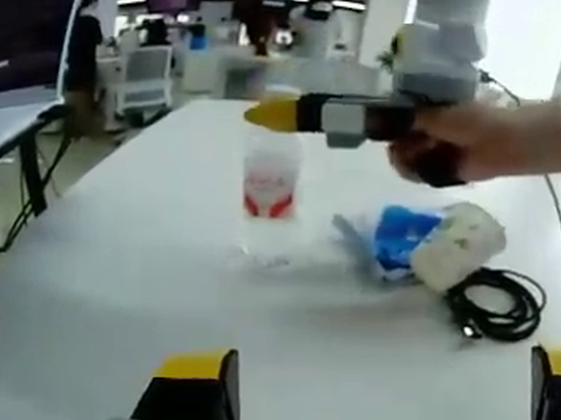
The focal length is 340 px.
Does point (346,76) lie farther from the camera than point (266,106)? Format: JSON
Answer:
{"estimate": true}
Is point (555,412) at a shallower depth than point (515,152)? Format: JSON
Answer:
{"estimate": true}
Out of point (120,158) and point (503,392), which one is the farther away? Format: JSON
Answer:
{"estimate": "point (120,158)"}
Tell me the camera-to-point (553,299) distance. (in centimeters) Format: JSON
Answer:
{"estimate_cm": 28.5}
